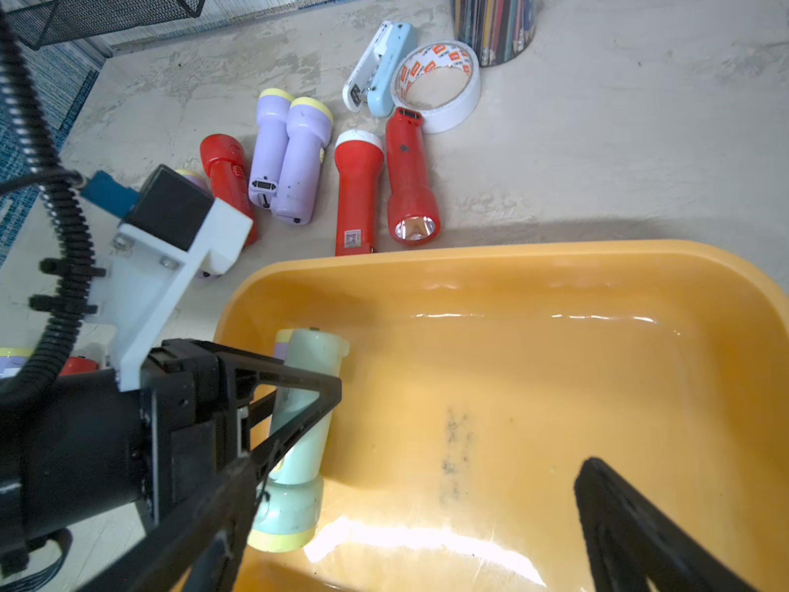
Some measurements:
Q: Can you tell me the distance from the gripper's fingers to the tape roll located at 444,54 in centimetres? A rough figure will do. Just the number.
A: 39
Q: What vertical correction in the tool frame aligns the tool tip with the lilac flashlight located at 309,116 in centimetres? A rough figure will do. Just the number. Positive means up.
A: 9
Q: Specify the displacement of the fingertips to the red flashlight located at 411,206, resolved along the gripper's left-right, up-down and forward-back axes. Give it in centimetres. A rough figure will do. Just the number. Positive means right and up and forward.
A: [-1, 2, 22]
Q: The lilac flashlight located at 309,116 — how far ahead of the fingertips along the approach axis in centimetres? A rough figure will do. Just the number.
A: 32
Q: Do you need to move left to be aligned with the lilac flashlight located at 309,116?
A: yes
